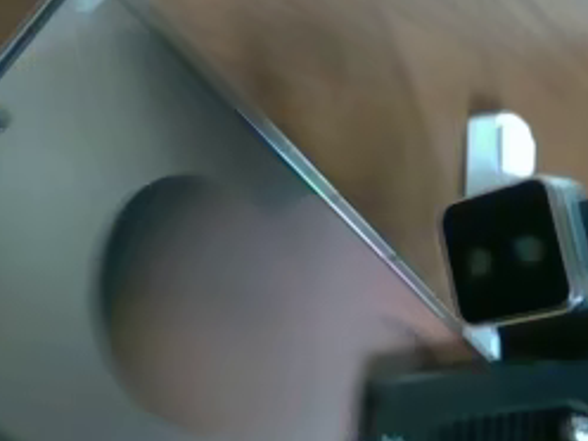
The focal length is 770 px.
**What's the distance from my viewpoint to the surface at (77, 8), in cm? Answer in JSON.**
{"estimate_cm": 12.7}

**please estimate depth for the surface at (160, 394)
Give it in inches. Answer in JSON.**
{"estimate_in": 5.0}

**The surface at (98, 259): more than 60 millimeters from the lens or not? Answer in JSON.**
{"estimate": true}

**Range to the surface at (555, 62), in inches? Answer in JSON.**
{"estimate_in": 27.5}

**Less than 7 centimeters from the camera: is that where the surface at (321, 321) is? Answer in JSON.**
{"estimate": false}

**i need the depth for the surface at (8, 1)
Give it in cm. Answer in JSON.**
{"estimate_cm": 29.1}

